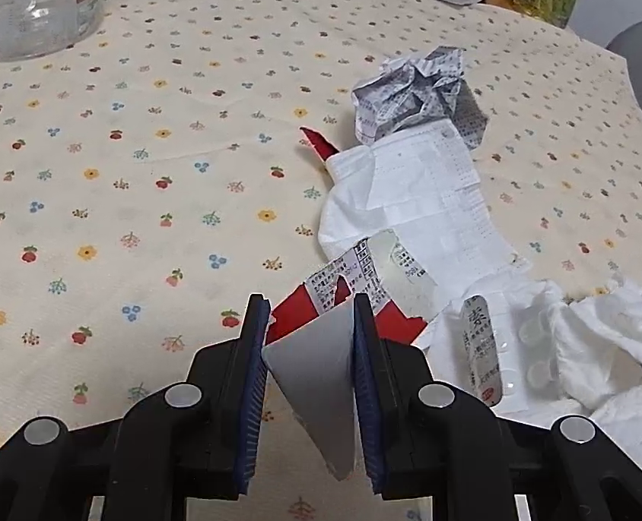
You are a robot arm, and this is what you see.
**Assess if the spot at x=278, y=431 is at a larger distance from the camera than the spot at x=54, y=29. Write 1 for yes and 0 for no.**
0

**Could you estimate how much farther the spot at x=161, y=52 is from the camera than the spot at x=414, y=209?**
78 millimeters

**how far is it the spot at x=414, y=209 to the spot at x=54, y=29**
273 millimeters

